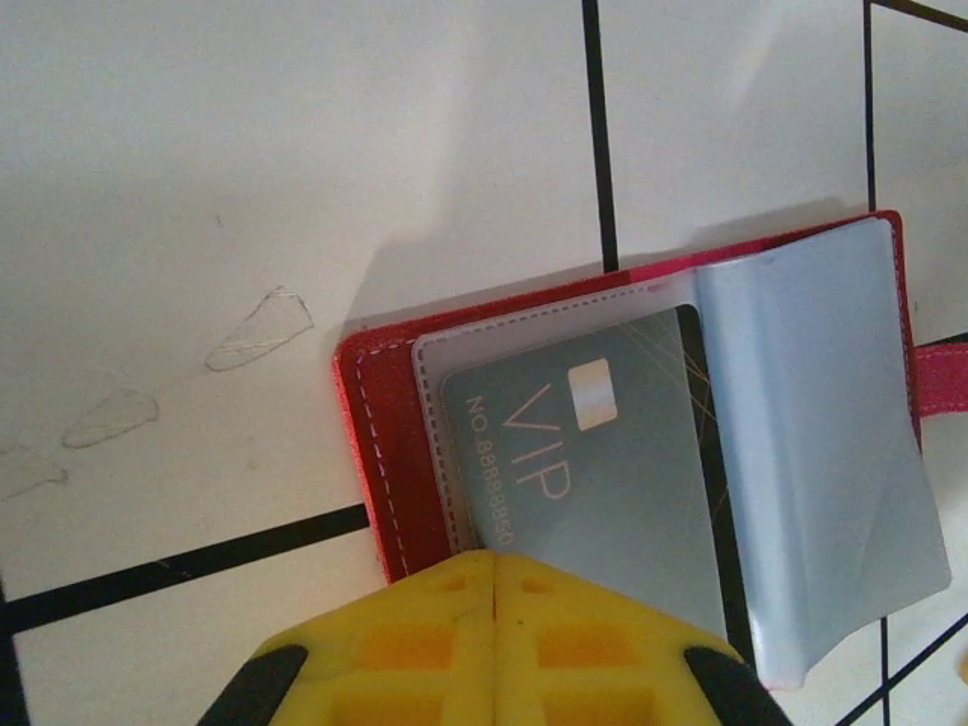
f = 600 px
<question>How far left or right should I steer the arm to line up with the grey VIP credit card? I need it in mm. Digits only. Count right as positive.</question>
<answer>+16</answer>
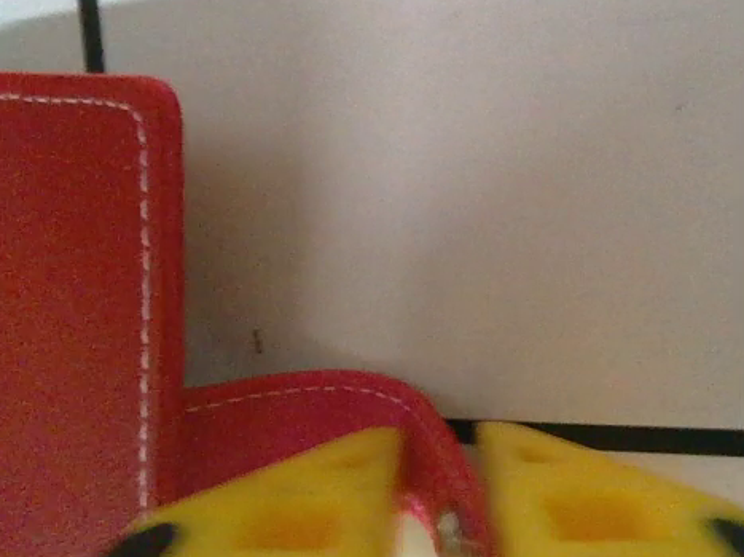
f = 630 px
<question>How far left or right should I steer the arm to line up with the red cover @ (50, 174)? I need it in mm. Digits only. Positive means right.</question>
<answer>-51</answer>
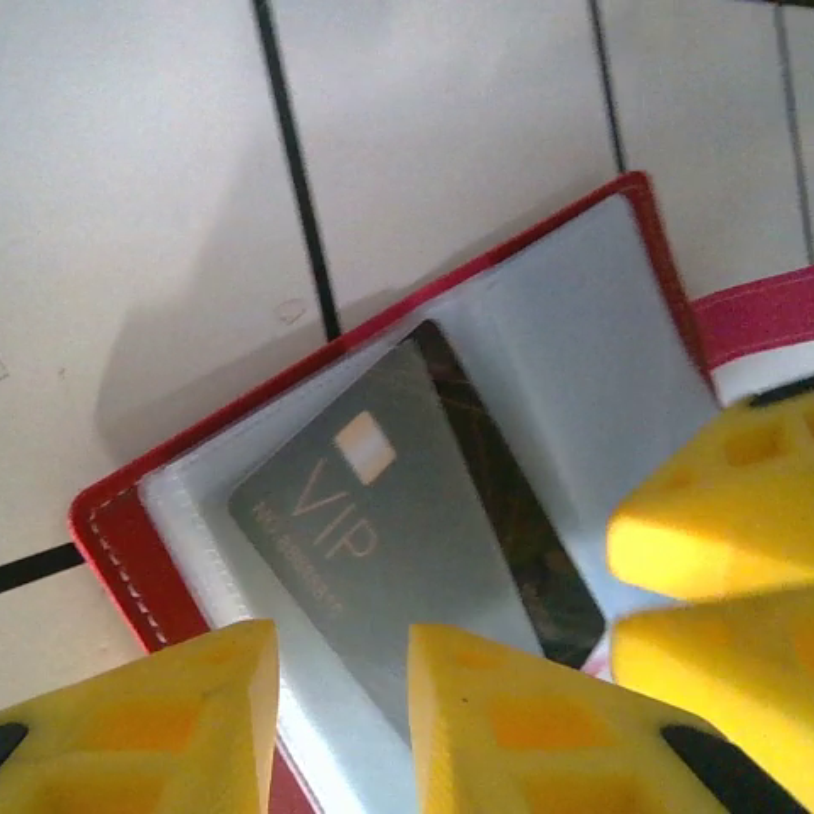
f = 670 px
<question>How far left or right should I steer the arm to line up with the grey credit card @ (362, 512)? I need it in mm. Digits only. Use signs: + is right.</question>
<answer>+4</answer>
